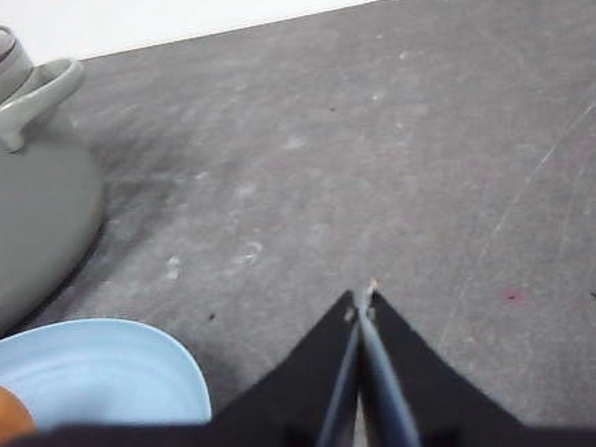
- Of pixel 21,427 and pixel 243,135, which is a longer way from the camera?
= pixel 243,135
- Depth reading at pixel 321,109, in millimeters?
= 517
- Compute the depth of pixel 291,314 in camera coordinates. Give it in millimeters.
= 323
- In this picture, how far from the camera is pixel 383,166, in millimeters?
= 411
